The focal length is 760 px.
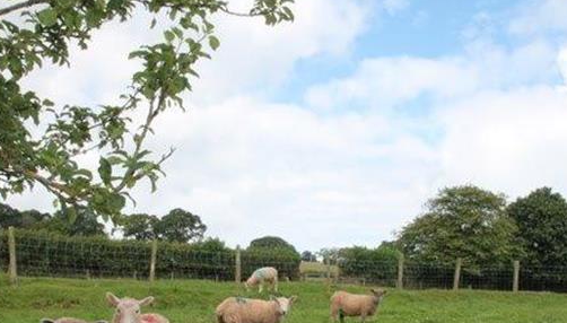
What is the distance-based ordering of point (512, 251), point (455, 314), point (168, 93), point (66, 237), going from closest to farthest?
point (168, 93) → point (455, 314) → point (66, 237) → point (512, 251)

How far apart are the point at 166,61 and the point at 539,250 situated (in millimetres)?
67467

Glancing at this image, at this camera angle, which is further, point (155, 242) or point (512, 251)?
point (512, 251)

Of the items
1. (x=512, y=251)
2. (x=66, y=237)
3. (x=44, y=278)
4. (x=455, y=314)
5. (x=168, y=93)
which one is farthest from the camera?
(x=512, y=251)

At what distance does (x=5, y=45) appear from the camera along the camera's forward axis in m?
6.13

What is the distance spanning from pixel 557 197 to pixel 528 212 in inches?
171

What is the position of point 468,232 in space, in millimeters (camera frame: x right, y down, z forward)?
(16574, 6351, 66895)

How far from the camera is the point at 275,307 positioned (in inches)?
647

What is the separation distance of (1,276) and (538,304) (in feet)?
76.0

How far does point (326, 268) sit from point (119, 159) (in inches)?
1391

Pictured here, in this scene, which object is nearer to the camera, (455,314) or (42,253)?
(455,314)

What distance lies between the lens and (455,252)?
6571 cm

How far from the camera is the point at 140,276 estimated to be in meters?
40.0

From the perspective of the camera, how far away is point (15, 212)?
73.7 metres

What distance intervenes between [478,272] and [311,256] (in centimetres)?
1854

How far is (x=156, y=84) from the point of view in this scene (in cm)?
661

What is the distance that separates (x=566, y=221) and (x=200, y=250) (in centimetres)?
4005

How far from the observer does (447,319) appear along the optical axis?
78.0ft

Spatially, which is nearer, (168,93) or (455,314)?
(168,93)

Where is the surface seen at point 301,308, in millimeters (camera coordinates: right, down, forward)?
(660, 5443, 28022)

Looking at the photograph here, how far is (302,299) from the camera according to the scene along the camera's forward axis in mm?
31338

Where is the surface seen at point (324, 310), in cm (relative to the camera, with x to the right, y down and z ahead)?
(153, 547, 2785)

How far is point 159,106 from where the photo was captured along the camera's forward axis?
6660 mm
